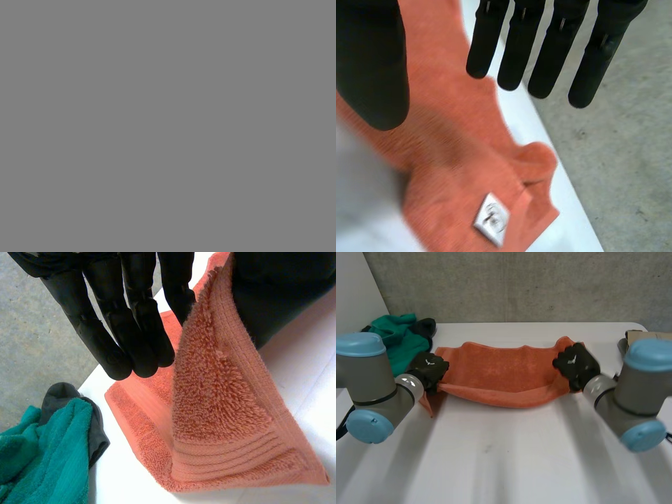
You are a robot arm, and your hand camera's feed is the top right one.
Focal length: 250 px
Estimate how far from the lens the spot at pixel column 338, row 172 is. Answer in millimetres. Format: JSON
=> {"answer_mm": 172}
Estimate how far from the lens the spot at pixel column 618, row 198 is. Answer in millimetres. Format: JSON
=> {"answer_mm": 561}
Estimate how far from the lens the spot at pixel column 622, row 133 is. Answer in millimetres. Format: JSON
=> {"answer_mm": 559}
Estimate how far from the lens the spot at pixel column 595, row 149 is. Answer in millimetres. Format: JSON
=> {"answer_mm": 583}
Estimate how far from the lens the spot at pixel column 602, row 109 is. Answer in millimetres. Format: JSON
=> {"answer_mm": 578}
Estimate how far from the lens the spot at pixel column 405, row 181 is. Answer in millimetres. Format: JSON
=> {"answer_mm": 212}
